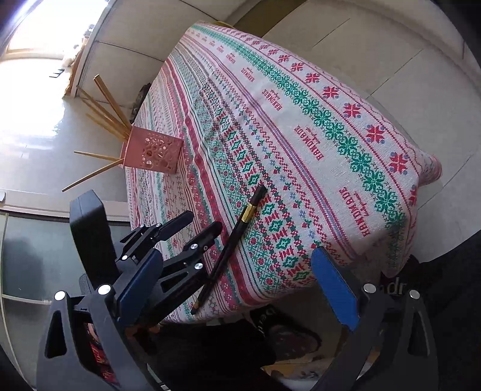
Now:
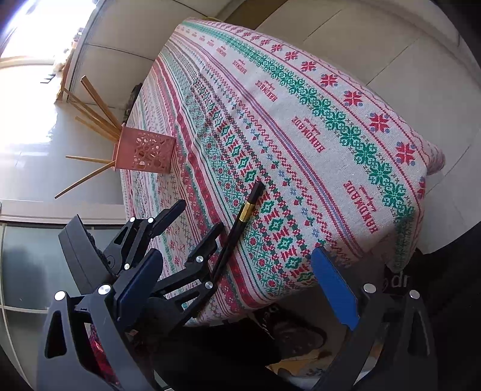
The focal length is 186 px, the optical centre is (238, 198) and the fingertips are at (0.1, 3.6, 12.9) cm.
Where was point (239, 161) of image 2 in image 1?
[243, 165]
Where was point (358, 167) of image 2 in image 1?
[353, 174]
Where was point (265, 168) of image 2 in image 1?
[267, 173]
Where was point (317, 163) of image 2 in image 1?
[316, 170]
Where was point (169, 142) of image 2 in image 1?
[176, 144]
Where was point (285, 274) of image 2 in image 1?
[282, 272]
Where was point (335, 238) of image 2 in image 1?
[330, 240]
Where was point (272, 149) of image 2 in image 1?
[275, 155]
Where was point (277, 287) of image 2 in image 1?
[274, 285]
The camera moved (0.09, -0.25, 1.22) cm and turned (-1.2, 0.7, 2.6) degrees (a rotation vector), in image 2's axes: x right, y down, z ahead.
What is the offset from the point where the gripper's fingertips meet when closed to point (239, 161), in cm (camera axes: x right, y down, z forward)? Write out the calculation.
In image 1: (243, 165)
Lens distortion: small
With the camera's turn undone = (243, 165) rotated by (1.2, -0.7, -2.6) degrees = (239, 161)
Parallax in x = 239 - 239 = 0 px, too small to triangulate
Depth ~ 19.7 cm
Right of the camera = (x - centre x) * depth / focal length = (239 - 238) * 19.7 / 186 = 0.1 cm
Down from the camera = (y - centre y) * depth / focal length = (161 - 198) * 19.7 / 186 = -3.9 cm
From the fingertips = (right, down, depth) - fingertips = (0.1, -3.9, 19.7) - (0.1, 3.6, 12.9) = (0.0, -7.5, 6.8) cm
Would closing now pinch that exact spot? no
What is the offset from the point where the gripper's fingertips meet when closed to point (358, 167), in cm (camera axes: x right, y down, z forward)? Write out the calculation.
In image 1: (353, 174)
Lens distortion: too large to triangulate
Depth ~ 11.2 cm
Right of the camera ~ 8.7 cm
Down from the camera ~ -2.3 cm
From the fingertips = (right, down, depth) - fingertips = (8.7, -2.3, 11.2) - (0.1, 3.6, 12.9) = (8.6, -5.9, -1.7) cm
Would closing now pinch that exact spot? no
